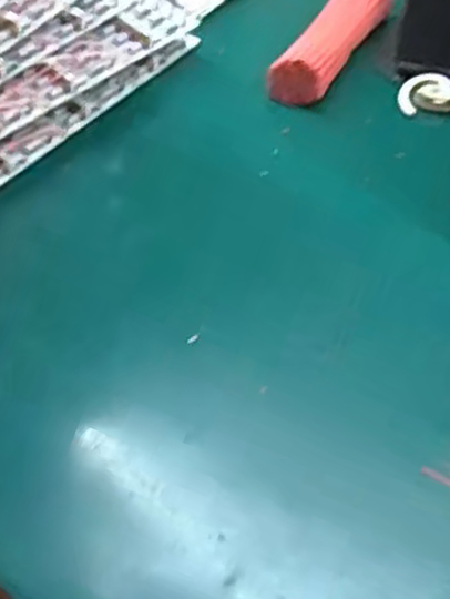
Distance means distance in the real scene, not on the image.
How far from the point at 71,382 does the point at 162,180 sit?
164 mm

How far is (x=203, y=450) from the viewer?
43.3 cm

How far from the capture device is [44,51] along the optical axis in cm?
55.5

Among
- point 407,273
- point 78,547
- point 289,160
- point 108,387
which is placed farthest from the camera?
point 289,160

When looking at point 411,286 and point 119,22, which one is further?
point 119,22

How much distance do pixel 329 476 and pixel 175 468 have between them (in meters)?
0.08

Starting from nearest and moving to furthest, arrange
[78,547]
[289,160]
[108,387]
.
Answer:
[78,547], [108,387], [289,160]

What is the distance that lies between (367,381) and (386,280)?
7.8cm

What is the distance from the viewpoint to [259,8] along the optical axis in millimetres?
666

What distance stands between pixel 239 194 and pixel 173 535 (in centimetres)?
24.3

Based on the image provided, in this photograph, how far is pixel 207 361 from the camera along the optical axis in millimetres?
469

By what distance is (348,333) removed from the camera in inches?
18.89

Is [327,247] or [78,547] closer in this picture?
[78,547]

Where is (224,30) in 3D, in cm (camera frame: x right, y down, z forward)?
(0.0, -22.1, 64.8)

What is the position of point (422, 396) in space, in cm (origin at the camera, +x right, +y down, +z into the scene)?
(11.5, 5.6, 45.4)

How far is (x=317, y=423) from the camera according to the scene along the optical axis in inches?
17.46

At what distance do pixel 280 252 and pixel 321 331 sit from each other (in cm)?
6.8

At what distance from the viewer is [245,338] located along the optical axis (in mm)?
478

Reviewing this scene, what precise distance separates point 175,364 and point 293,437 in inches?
3.27

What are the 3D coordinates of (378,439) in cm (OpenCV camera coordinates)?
(8.6, 7.9, 43.9)

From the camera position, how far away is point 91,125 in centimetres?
58.0

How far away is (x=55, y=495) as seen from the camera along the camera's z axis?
16.30 inches
